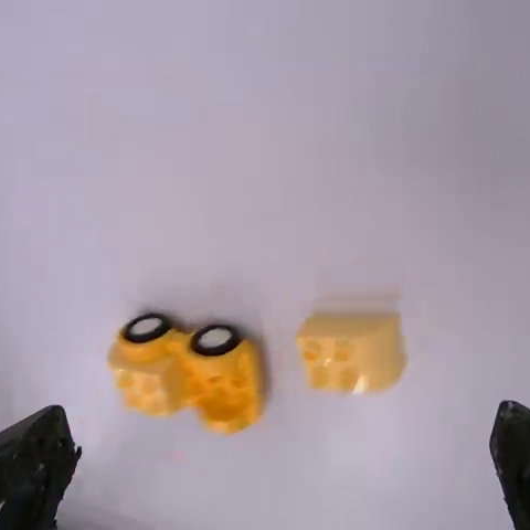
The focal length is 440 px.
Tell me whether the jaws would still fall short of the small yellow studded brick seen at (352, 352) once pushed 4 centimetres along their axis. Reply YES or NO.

YES

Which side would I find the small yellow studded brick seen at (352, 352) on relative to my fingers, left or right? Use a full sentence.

For alignment with the small yellow studded brick seen at (352, 352), the direction of travel is right.

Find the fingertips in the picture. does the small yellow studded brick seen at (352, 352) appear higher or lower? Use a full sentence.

The small yellow studded brick seen at (352, 352) is higher in the picture.

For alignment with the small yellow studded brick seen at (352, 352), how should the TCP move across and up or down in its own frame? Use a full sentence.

In the tool frame, pointing the fingers straight at the small yellow studded brick seen at (352, 352) calls for a shift of 3.3 centimetres to the right and 5.0 centimetres down.

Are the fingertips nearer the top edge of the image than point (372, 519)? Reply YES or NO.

YES.

